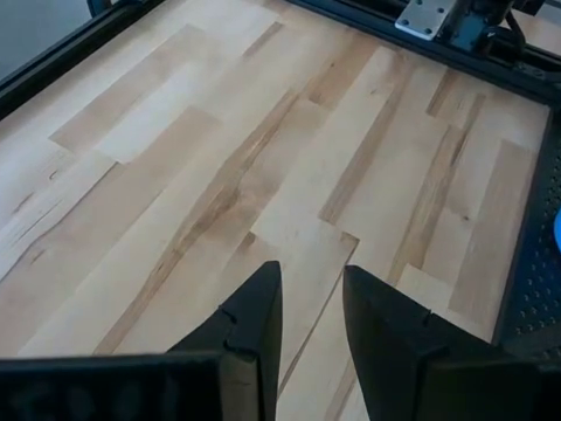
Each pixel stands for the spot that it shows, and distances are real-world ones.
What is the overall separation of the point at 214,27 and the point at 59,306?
362 millimetres

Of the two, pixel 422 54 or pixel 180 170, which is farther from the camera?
pixel 422 54

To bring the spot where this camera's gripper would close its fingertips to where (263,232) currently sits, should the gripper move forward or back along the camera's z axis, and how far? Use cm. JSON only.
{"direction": "forward", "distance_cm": 22.1}

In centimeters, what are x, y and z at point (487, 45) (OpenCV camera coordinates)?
(24.4, -19.5, 44.1)

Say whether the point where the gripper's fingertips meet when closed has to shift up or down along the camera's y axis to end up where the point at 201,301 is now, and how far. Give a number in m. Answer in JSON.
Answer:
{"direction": "down", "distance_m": 0.051}

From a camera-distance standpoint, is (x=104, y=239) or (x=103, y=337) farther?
(x=104, y=239)

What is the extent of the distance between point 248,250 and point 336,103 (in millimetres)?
201

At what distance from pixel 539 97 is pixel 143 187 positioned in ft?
1.484

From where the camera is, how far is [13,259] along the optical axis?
302 mm

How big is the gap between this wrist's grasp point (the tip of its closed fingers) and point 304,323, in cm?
19.5

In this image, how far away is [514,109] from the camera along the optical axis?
1.424ft

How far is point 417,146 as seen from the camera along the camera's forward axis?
0.393 metres

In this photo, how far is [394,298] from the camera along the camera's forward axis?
8.2 cm

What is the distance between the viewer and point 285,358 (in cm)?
27.8

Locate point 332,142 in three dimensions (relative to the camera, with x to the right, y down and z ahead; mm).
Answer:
(53, -70, 388)

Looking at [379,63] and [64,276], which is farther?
[379,63]

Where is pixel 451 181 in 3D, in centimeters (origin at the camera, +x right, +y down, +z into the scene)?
(17.0, -2.8, 37.3)

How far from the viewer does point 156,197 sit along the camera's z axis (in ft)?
1.117

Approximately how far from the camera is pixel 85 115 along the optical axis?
1.259ft

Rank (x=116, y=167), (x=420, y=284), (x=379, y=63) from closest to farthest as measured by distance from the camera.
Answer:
(x=420, y=284)
(x=116, y=167)
(x=379, y=63)

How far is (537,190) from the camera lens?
37.0 centimetres

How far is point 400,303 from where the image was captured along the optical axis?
0.080 metres

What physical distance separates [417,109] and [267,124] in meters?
0.172

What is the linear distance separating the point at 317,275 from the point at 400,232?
8.9cm

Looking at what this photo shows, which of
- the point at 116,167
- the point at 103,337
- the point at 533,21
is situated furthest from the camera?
the point at 533,21

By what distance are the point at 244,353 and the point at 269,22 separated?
19.61 inches

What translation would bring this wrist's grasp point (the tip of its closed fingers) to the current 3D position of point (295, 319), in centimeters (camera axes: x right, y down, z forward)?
(0.1, 6.5, 18.4)
